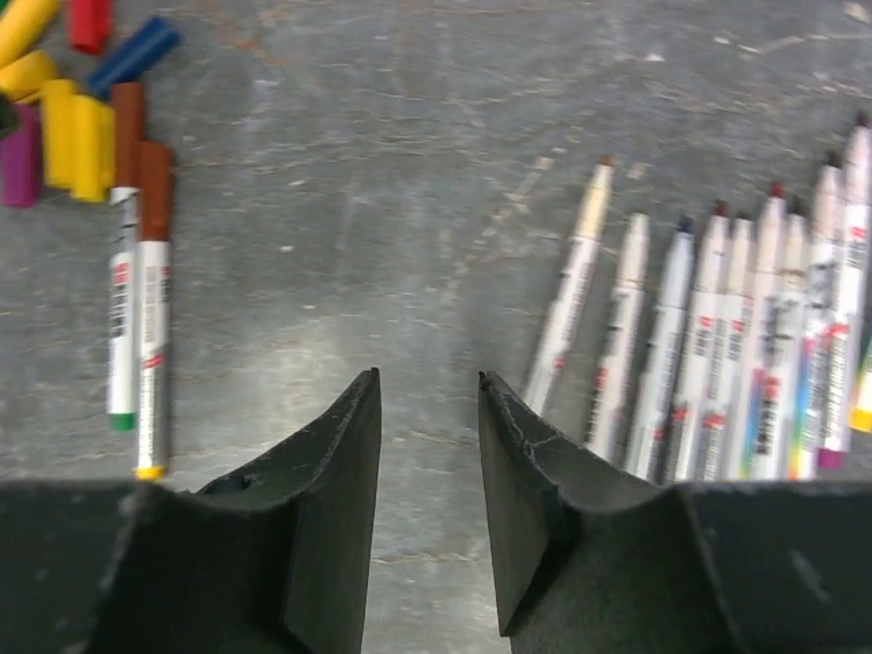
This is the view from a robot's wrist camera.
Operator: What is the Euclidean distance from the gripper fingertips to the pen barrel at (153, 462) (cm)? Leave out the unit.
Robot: 14.3
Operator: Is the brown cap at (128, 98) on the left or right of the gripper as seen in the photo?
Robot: left
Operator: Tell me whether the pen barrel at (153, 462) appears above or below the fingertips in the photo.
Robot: below
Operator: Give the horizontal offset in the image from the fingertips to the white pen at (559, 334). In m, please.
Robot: right by 0.049
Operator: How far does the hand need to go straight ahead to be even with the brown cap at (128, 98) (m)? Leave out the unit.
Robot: 0.125
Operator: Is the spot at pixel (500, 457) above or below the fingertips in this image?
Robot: below
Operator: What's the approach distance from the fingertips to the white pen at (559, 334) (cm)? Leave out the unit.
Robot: 4.5
